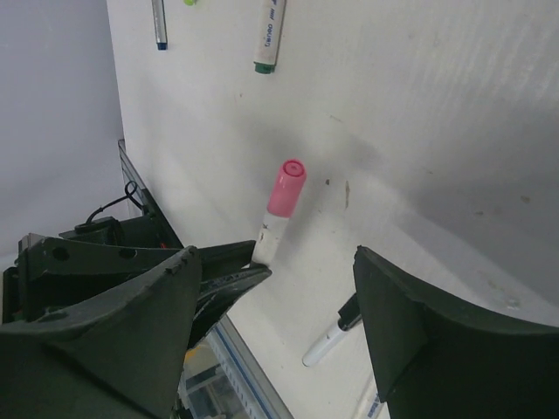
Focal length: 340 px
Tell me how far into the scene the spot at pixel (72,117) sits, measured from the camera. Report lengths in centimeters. 69.5 centimeters
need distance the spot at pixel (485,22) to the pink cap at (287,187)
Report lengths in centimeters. 9.1 centimeters
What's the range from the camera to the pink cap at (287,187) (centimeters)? 14.8 centimeters
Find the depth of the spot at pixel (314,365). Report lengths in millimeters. 256 millimeters
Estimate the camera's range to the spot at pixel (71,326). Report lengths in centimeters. 6.1 centimeters
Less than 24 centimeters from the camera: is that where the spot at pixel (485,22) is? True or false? true
